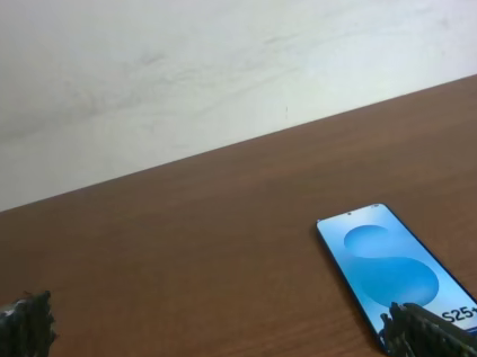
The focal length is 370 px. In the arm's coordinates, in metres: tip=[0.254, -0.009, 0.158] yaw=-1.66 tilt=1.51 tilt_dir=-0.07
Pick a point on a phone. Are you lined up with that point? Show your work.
Phone: at (391, 269)
Going straight down, the gripper lands: below the image
Gap right in the image ≈ 0.094 m
Gap up in the image ≈ 0.159 m
Image right, in the arm's axes = (cos(yaw), sin(yaw)) = (cos(-1.66), sin(-1.66)) = (-0.089, -0.996)
Image up, in the arm's axes = (-sin(yaw), cos(yaw)) = (0.996, -0.089)
Move = gap right × image right + gap up × image up = 0.094 × (-0.089, -0.996) + 0.159 × (0.996, -0.089) = (0.150, -0.108) m
New position = tip + move = (0.254, -0.009) + (0.150, -0.108) = (0.404, -0.117) m
Distance to move = √(0.150² + (-0.108)²) = 0.185 m
Lined up (within 0.02 m)? 0.185 ≥ 0.02, so no
